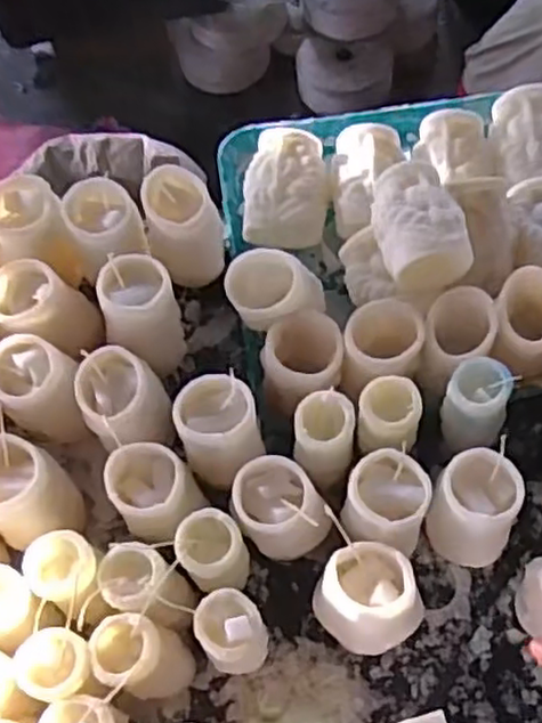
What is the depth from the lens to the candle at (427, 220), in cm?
70.3
